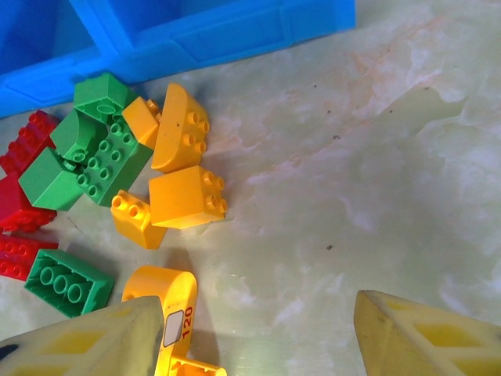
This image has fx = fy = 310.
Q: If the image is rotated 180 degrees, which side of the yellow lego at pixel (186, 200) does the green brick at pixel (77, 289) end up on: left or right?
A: Right
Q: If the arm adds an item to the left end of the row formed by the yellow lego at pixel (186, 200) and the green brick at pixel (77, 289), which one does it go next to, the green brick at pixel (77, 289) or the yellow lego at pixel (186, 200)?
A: The green brick
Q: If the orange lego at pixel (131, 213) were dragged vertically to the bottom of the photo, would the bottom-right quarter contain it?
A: No
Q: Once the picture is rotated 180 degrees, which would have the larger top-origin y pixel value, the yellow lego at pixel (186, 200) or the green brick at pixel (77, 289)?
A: The yellow lego
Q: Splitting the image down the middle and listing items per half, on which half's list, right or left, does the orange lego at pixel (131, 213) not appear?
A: Right
